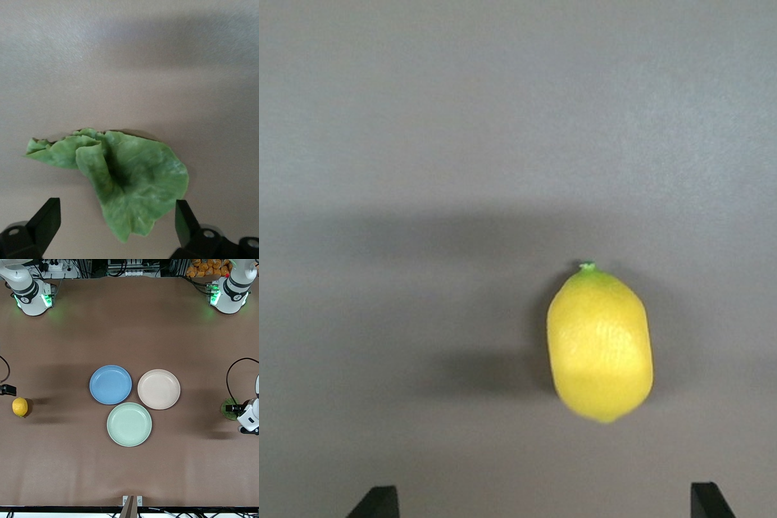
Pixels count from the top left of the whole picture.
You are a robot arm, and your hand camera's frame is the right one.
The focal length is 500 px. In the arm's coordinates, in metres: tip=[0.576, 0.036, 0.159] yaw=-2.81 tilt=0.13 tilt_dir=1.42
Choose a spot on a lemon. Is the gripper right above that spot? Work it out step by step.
Lemon: pixel (600, 344)
Where the gripper would land: (568, 375)
Offset right in the picture ≈ 0.018 m
Offset up in the picture ≈ 0.018 m
Picture right, in the arm's axes = (cos(yaw), sin(yaw)) = (cos(-2.81), sin(-2.81)) = (-0.946, -0.326)
Picture up, in the arm's axes = (-sin(yaw), cos(yaw)) = (0.326, -0.946)
Move = offset right × picture right + offset up × picture up = 0.018 × (-0.946, -0.326) + 0.018 × (0.326, -0.946) = (-0.011, -0.023) m
Goal = tip + move = (0.576, 0.036) + (-0.011, -0.023) = (0.565, 0.013) m
Length of the move = √((-0.011)² + (-0.023)²) = 0.025 m
Lined up (within 0.02 m)? 0.025 ≥ 0.02, so no
